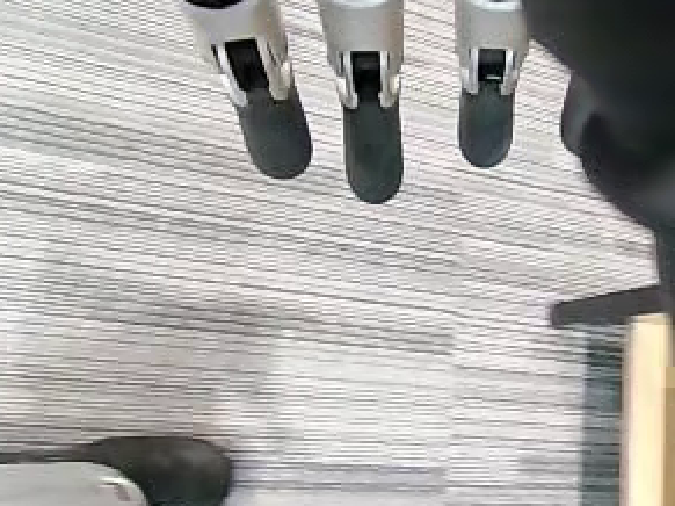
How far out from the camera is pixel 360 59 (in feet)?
0.52

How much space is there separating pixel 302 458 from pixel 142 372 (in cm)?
14.3

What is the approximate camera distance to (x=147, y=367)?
55.8cm

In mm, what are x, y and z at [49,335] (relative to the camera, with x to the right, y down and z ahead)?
(-206, 61, 545)

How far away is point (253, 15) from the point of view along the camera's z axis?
0.441 feet

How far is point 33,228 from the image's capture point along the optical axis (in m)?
0.55

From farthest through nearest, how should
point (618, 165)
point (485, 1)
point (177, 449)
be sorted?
point (177, 449), point (485, 1), point (618, 165)

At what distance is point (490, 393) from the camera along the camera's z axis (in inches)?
24.76

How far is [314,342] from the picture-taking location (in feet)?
1.95

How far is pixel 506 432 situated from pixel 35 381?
0.39 m

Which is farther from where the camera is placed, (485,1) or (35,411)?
(35,411)

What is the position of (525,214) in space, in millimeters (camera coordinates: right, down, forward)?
(182, -37, 662)

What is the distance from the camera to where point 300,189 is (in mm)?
606

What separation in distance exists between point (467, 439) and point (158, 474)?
0.856 ft

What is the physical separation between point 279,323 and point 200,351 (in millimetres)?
65

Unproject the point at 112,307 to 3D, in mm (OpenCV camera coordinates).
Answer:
(-167, 42, 557)

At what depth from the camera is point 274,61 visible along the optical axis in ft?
0.48

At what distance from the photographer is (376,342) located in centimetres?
60.6

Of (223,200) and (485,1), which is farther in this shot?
(223,200)

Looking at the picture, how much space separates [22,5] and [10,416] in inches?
11.92

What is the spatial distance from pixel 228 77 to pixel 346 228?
1.521 ft

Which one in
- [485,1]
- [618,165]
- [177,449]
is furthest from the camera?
[177,449]
